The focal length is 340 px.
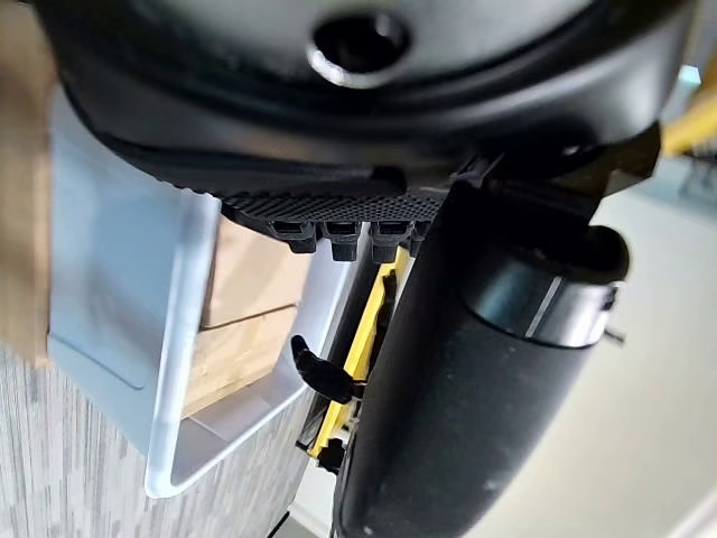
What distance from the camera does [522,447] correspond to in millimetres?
67

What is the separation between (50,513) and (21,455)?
0.271 metres

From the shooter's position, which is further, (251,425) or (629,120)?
(251,425)

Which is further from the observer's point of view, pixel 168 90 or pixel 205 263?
pixel 205 263

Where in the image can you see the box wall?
(123, 279)

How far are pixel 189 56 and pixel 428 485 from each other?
0.282 feet

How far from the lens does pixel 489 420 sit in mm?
64

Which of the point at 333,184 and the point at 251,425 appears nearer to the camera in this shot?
the point at 333,184

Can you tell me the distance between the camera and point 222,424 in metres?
0.606

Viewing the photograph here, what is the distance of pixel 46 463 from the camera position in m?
0.810

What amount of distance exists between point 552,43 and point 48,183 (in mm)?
644

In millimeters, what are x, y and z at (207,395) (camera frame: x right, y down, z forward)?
(-290, 199, 597)

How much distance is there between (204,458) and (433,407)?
0.607m

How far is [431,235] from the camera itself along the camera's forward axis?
0.206 ft

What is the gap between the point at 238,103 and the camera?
4.9cm

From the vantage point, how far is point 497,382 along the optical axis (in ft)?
0.200

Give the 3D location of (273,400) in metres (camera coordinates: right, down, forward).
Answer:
(-0.206, 0.246, 0.701)

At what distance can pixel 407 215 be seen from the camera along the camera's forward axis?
93 millimetres
